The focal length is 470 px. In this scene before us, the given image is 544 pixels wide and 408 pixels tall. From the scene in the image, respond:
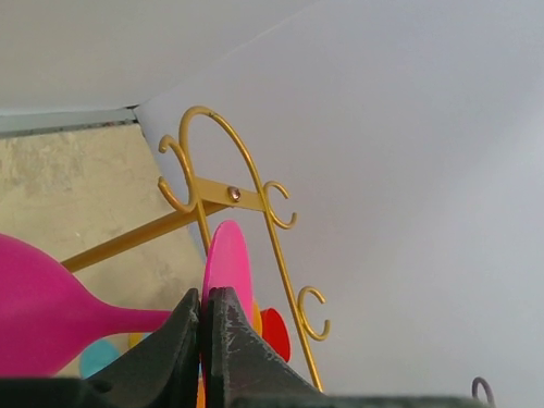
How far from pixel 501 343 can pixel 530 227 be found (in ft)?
0.698

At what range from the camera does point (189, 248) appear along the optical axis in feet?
2.855

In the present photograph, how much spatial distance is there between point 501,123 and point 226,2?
47.8cm

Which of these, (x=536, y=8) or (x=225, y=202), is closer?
(x=225, y=202)

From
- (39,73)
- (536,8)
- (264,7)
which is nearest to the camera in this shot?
(39,73)

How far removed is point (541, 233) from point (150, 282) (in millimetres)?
638

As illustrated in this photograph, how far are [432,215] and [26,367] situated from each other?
765mm

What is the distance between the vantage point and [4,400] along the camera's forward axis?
0.031 meters

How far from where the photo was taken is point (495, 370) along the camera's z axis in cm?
85.5

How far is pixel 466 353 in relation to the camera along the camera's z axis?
0.862m

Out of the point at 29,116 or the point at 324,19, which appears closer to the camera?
the point at 29,116

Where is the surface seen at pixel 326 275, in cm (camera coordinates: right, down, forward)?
(10.3, 13.7, 89.9)

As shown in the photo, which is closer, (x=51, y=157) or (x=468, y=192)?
(x=51, y=157)

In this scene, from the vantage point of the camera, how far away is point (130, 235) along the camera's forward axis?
0.283 m

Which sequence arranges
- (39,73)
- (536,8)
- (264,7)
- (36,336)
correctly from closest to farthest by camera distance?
1. (36,336)
2. (39,73)
3. (264,7)
4. (536,8)

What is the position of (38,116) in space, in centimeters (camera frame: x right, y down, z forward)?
(-32.5, -12.1, 62.8)

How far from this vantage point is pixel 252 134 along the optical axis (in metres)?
0.881

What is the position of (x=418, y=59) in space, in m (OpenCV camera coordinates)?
(0.237, -0.236, 0.787)

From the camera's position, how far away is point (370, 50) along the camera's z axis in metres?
0.803

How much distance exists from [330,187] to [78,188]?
43.7cm

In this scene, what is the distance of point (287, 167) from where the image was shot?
0.877 metres

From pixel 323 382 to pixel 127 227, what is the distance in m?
0.516

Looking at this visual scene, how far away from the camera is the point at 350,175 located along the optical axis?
2.795ft
